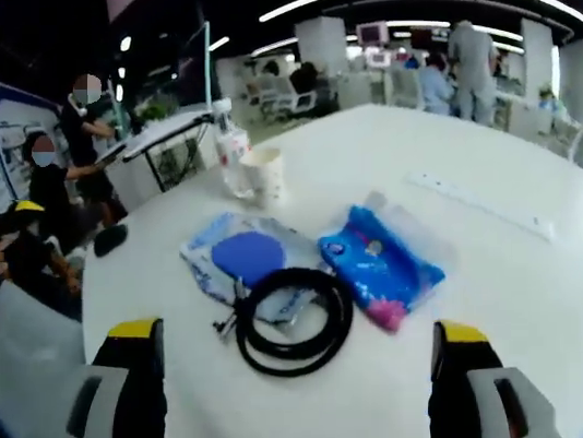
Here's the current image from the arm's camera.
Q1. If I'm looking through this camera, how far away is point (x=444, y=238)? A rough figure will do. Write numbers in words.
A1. twenty-five centimetres

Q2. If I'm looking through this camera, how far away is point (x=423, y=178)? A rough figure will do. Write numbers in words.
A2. thirty-seven centimetres

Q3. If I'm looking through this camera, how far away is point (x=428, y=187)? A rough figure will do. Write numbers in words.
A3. thirty-four centimetres

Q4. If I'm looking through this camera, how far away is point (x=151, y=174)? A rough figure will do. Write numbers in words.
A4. one hundred fifty centimetres

